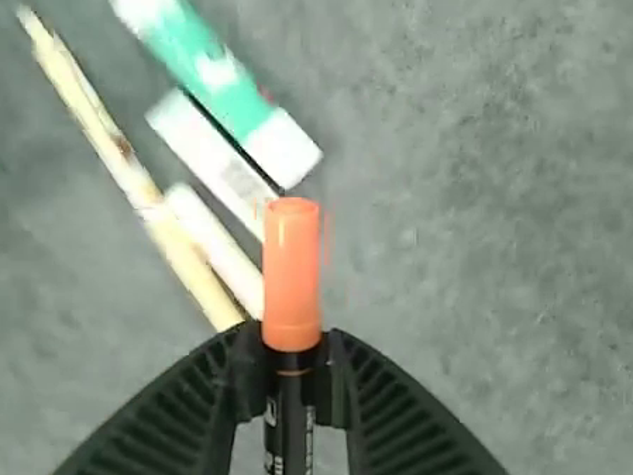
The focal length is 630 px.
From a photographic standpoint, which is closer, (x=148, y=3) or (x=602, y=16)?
(x=148, y=3)

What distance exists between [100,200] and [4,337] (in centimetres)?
6.4

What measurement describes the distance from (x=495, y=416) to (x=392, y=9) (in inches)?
6.69

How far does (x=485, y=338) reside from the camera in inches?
10.25

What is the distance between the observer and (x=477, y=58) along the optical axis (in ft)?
0.774

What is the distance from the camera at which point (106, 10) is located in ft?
0.729

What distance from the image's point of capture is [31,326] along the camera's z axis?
24.4cm

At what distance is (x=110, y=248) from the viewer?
0.240 meters

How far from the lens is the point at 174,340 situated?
0.250 metres

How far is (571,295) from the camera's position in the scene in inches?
10.22

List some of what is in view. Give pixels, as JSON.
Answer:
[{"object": "orange-capped marker", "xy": [291, 264]}]

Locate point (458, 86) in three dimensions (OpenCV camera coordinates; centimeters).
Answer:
(5.3, -5.7, 23.8)

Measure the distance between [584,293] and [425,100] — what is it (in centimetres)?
10.5

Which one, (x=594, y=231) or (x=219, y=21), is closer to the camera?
(x=219, y=21)

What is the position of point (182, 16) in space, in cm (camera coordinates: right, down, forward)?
(-4.4, -7.3, 21.2)

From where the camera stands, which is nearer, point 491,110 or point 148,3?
point 148,3

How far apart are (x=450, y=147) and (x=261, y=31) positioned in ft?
0.269

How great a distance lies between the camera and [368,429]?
4.03 inches
